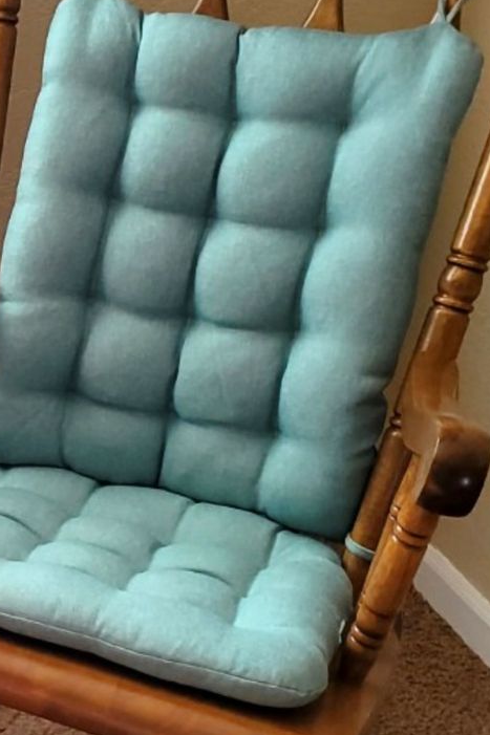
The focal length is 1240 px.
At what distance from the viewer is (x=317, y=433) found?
1.25 metres

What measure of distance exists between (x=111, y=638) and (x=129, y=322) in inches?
16.4

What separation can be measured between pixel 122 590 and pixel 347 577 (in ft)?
0.82

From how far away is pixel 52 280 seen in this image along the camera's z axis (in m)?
1.28

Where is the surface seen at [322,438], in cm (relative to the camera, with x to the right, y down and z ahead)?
(8, 7, 124)

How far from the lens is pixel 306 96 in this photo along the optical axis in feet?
4.09

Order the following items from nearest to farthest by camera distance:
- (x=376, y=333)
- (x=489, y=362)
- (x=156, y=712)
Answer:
(x=156, y=712) → (x=376, y=333) → (x=489, y=362)

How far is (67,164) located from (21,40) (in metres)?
0.40

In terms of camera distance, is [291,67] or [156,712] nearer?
[156,712]

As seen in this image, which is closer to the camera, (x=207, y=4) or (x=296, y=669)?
(x=296, y=669)

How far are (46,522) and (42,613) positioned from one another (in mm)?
196

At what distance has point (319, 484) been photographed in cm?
124

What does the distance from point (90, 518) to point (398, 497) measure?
32 centimetres

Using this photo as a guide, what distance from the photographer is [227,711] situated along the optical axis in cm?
97

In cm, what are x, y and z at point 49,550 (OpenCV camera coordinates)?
(-17, 16, 110)

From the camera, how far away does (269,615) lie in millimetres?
1032

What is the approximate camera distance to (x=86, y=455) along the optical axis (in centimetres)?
130

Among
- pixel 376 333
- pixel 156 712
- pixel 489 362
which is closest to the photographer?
pixel 156 712

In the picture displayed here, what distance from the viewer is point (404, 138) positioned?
1.21 metres

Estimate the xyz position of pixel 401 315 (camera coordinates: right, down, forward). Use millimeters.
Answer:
(154, -52, 1233)

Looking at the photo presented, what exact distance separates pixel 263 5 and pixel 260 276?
1.81 ft

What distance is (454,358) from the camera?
1203mm

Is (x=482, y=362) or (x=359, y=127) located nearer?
(x=359, y=127)
